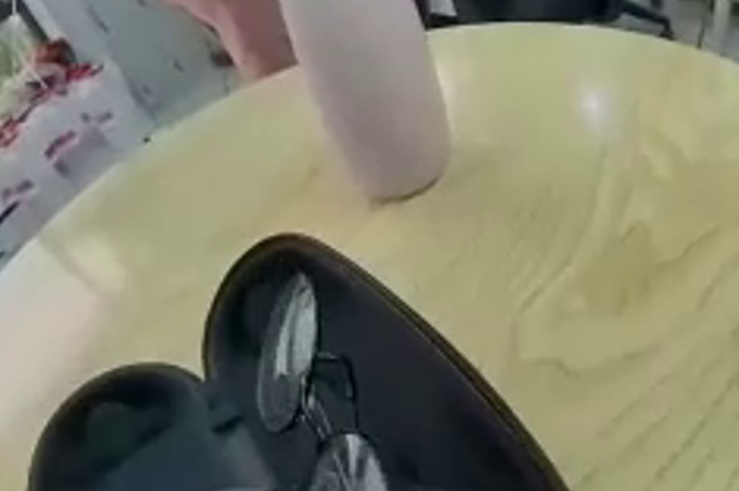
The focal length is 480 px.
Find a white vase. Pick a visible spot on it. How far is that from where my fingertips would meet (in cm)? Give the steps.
Where the fingertips would meet: pixel (303, 479), depth ≈ 10.7 cm
White vase: pixel (347, 7), depth ≈ 16.9 cm
Ahead = object depth − fingertip depth = 16.9 − 10.7 = 6.2 cm
Right of the fingertips ≈ 1.2 cm
Down from the fingertips ≈ -14.7 cm
Distance = √(ahead² + right² + down²) = √(6.2² + 1.2² + (-14.7)²) = 16.0 cm
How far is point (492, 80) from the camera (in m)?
0.271
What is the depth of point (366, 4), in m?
0.169
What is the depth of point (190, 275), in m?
0.252
